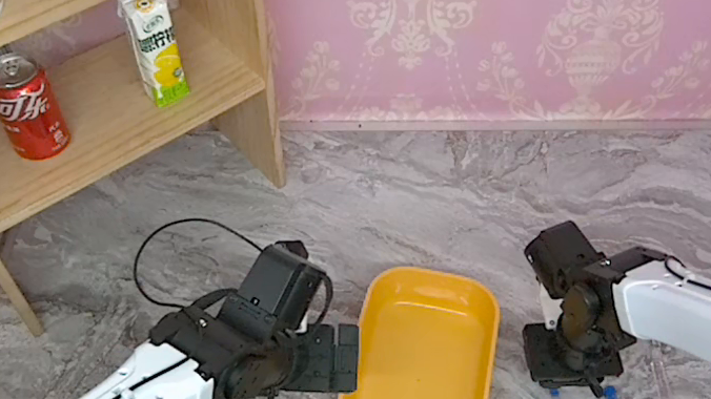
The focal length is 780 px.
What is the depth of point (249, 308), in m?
0.653
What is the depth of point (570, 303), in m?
0.741
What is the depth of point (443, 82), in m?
1.199
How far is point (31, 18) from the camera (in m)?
0.729
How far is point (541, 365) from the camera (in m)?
0.855
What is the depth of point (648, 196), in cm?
114.4
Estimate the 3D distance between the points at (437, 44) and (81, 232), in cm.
57.8
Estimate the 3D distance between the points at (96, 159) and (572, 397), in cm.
63.5
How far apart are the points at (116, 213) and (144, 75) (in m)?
0.279
